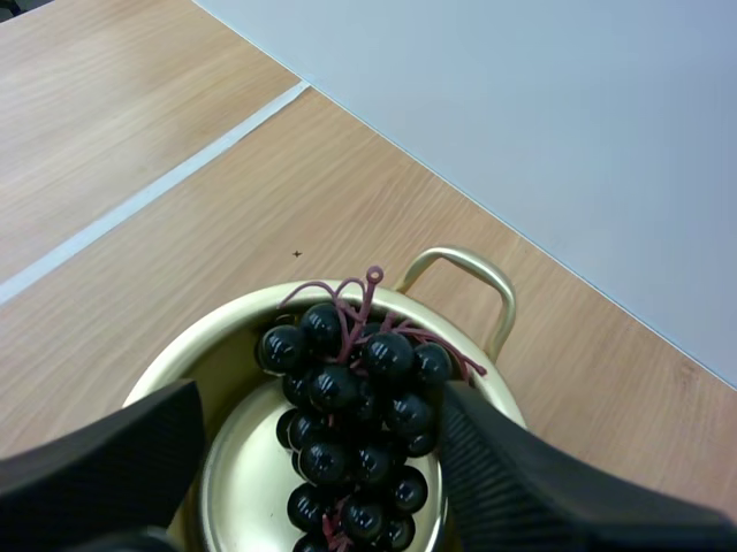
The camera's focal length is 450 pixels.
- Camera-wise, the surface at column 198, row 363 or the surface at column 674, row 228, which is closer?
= surface at column 198, row 363
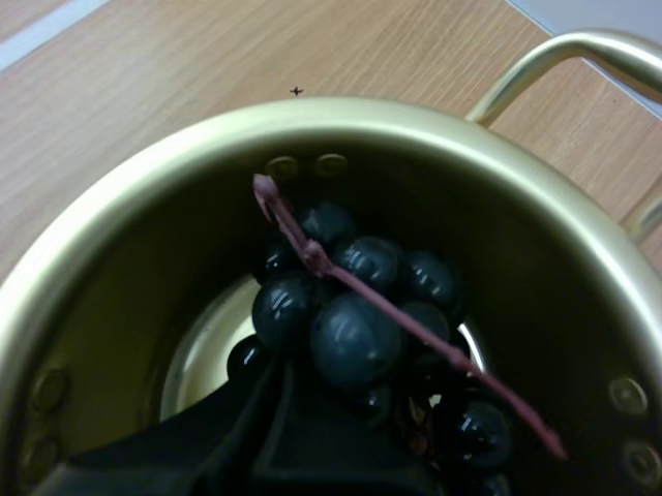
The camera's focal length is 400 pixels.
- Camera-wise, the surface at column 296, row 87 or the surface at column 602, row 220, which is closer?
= surface at column 602, row 220
